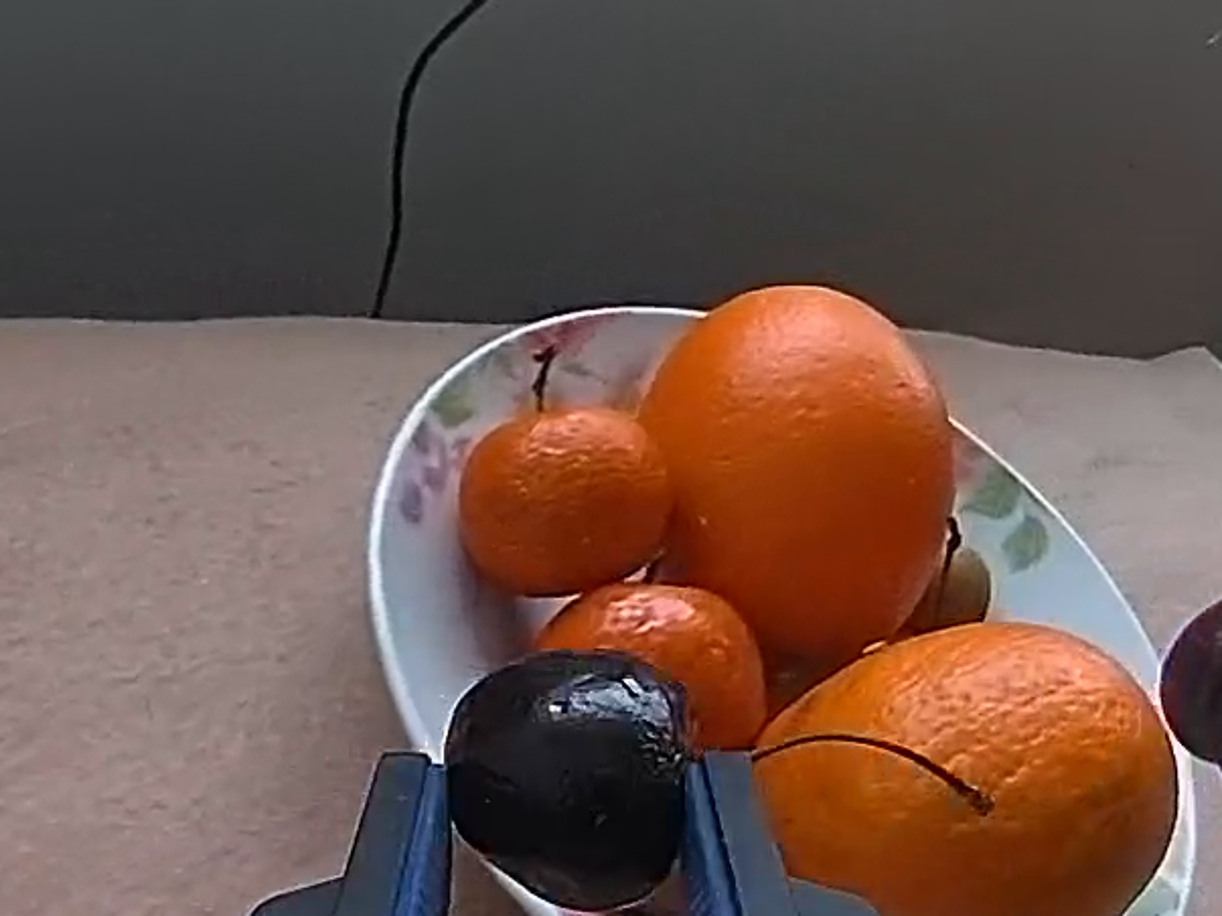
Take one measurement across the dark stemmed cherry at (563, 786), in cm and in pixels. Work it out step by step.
True size ≈ 2.5 cm
Edge pixels: (544, 898), (586, 654)
Size in pixels = √((586 - 544)² + (898 - 654)²) = 248 px
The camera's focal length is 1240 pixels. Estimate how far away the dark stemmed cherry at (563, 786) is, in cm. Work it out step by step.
Distance = focal length · true size / size in pixels = 1240 · 2.5 / 248 = 12.5 cm
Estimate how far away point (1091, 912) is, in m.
0.17
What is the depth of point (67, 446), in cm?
23.5
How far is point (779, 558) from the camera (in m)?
0.22
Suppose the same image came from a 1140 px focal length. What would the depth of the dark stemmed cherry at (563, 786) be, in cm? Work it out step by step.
Distance = focal length · true size / size in pixels = 1140 · 2.5 / 248 = 11.5 cm
